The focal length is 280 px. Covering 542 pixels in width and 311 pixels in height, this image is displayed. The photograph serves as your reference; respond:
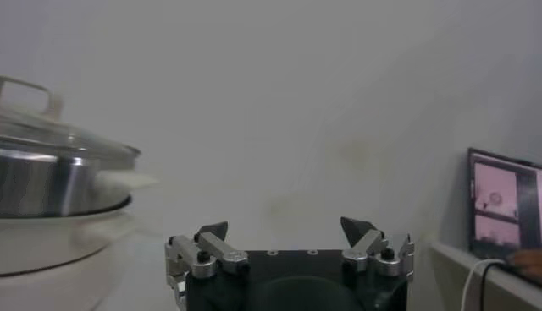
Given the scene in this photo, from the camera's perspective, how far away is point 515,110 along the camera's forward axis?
28.68 inches

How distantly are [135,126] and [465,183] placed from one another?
2.817 feet

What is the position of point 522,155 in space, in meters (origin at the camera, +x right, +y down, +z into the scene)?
(0.661, -0.013, 0.730)

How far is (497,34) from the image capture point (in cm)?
72.8

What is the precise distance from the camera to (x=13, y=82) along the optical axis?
2.247 feet

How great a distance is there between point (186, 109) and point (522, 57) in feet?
2.92

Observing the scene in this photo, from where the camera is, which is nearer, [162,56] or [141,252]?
[141,252]

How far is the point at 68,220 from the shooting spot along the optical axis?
0.29 meters

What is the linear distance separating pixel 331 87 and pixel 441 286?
22.70 inches

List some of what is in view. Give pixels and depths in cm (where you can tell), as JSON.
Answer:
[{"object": "laptop", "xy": [503, 203], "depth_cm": 67.6}, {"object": "steamer", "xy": [42, 182]}]

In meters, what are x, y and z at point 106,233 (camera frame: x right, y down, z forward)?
(-0.201, 0.088, 0.333)

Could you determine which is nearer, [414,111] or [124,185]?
[124,185]

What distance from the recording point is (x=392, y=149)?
711mm

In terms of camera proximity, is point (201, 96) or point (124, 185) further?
point (201, 96)

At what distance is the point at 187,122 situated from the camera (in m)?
0.70

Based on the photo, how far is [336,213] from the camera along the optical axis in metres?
0.70

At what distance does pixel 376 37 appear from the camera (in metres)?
0.71

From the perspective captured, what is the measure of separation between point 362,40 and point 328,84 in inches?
5.87
